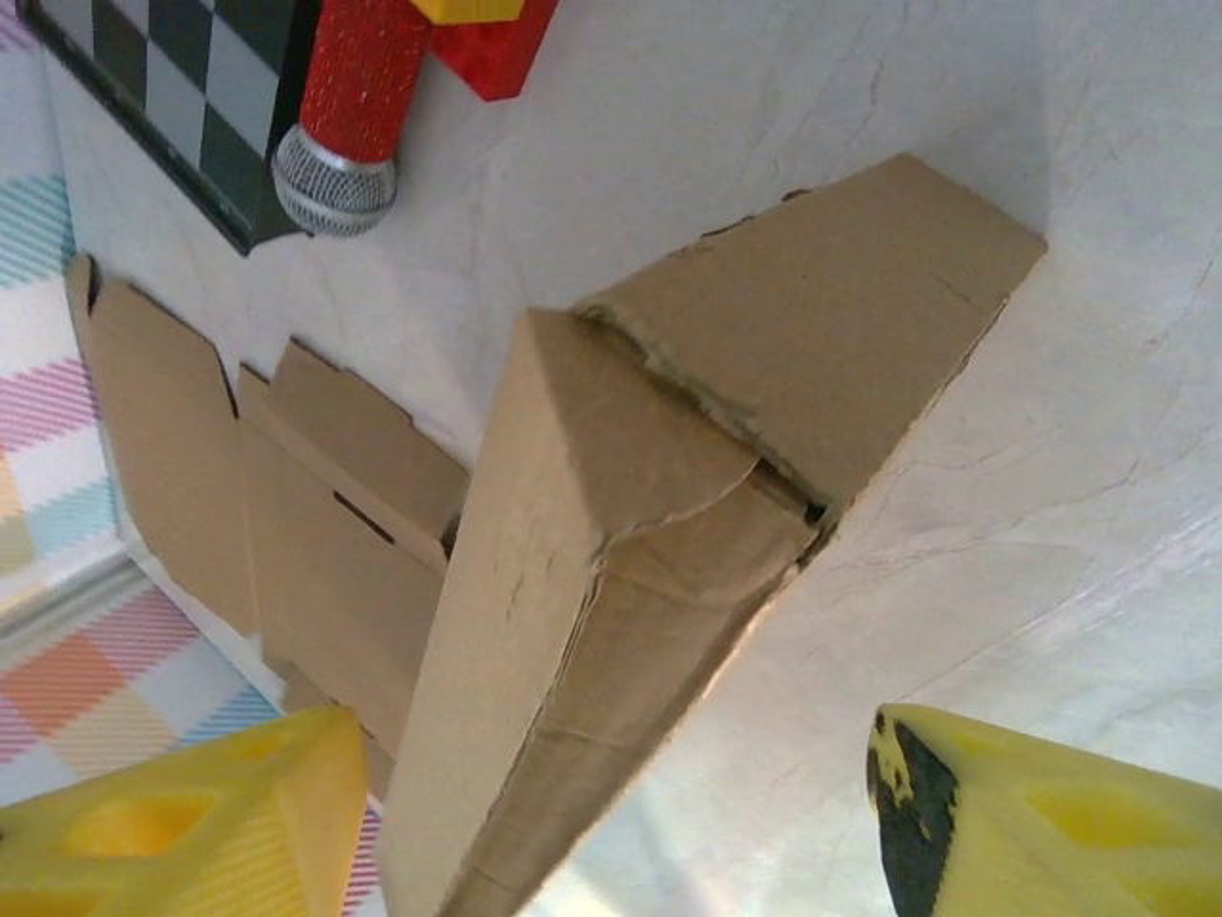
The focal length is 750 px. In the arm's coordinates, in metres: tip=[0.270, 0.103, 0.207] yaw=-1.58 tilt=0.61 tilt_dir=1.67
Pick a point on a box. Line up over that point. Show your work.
Box: pixel (690, 428)
Spot straight below the gripper: (730, 602)
Error right in the picture ~ -0.008 m
Error up in the picture ~ 0.028 m
Picture right, in the arm's axes = (cos(yaw), sin(yaw)) = (cos(-1.58), sin(-1.58)) = (-0.009, -1.000)
Picture up, in the arm's axes = (-sin(yaw), cos(yaw)) = (1.000, -0.009)
Move = error right * picture right + error up * picture up = -0.008 * (-0.009, -1.000) + 0.028 * (1.000, -0.009) = (0.028, 0.008) m
Goal = tip + move = (0.270, 0.103) + (0.028, 0.008) = (0.298, 0.111) m
Distance to move = sqrt(0.028**2 + 0.008**2) = 0.029 m
Lined up before the move (within 0.02 m)? 0.029 >= 0.02, so no
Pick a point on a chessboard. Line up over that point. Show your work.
Chessboard: pixel (201, 77)
Spot straight below the gripper: (730, 602)
Error right in the picture ~ -0.315 m
Error up in the picture ~ 0.066 m
Picture right, in the arm's axes = (cos(yaw), sin(yaw)) = (cos(-1.58), sin(-1.58)) = (-0.009, -1.000)
Picture up, in the arm's axes = (-sin(yaw), cos(yaw)) = (1.000, -0.009)
Move = error right * picture right + error up * picture up = -0.315 * (-0.009, -1.000) + 0.066 * (1.000, -0.009) = (0.069, 0.314) m
Goal = tip + move = (0.270, 0.103) + (0.069, 0.314) = (0.339, 0.417) m
Distance to move = sqrt(0.069**2 + 0.314**2) = 0.321 m
Lined up before the move (within 0.02 m)? 0.321 >= 0.02, so no
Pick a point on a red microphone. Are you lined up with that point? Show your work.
Red microphone: pixel (333, 163)
Spot straight below the gripper: (730, 602)
Error right in the picture ~ -0.236 m
Error up in the picture ~ 0.035 m
Picture right, in the arm's axes = (cos(yaw), sin(yaw)) = (cos(-1.58), sin(-1.58)) = (-0.009, -1.000)
Picture up, in the arm's axes = (-sin(yaw), cos(yaw)) = (1.000, -0.009)
Move = error right * picture right + error up * picture up = -0.236 * (-0.009, -1.000) + 0.035 * (1.000, -0.009) = (0.037, 0.236) m
Goal = tip + move = (0.270, 0.103) + (0.037, 0.236) = (0.307, 0.339) m
Distance to move = sqrt(0.037**2 + 0.236**2) = 0.239 m
Lined up (within 0.02 m)? 0.239 >= 0.02, so no
